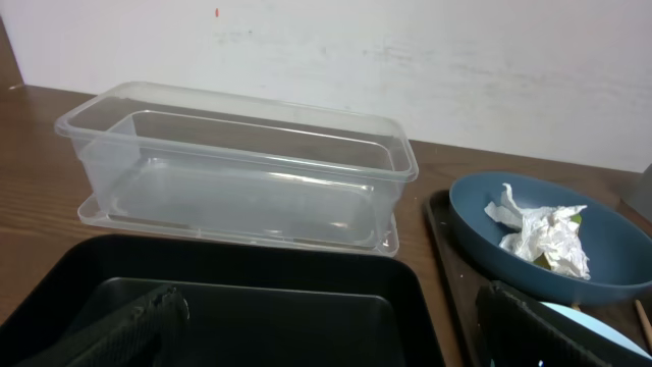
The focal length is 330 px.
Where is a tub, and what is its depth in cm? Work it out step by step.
Position in the image: (245, 162)
Edge pixels: (75, 147), (402, 192)
Span in the image = √((402 - 75)² + (192 - 147)²) = 330 px
True span ≈ 28.9 cm
Distance from the camera = focal length × true span / span in the image = 330 × 28.9 / 330 = 28.9 cm
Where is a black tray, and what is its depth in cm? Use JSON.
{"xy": [234, 305], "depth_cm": 27.0}
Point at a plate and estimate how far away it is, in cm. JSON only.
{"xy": [611, 245], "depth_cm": 36.0}
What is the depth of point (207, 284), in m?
0.282
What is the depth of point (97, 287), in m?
0.264
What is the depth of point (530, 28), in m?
0.512
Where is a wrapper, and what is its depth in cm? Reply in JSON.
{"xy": [539, 234], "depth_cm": 33.4}
